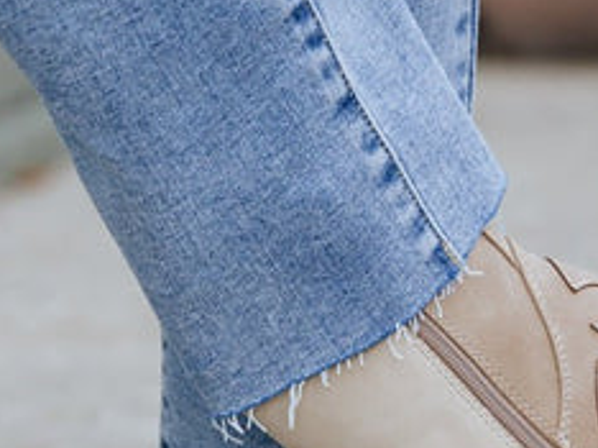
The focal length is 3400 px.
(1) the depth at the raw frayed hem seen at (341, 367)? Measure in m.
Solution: 1.25 m.
